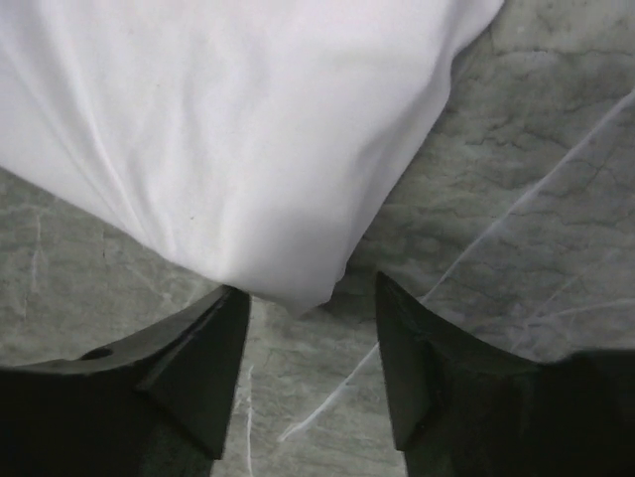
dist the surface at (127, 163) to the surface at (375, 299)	4.0 in
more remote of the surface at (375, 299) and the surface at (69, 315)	The surface at (69, 315)
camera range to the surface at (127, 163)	5.2 in
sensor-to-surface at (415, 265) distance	5.7 in
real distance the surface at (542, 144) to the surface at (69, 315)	8.8 in
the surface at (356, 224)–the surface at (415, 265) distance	1.2 in
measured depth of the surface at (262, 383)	7.3 in
